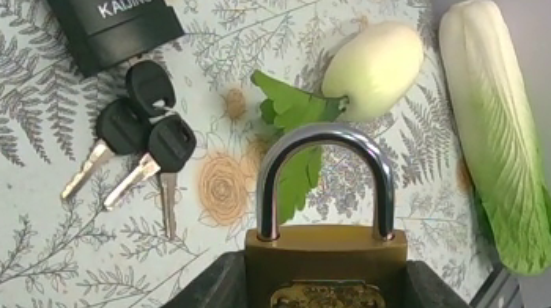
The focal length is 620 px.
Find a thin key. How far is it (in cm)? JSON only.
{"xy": [120, 129], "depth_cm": 31.1}
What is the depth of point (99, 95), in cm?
31.0
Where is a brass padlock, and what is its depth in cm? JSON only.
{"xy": [323, 282], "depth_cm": 13.8}
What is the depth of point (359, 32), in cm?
52.3
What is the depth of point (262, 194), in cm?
13.4
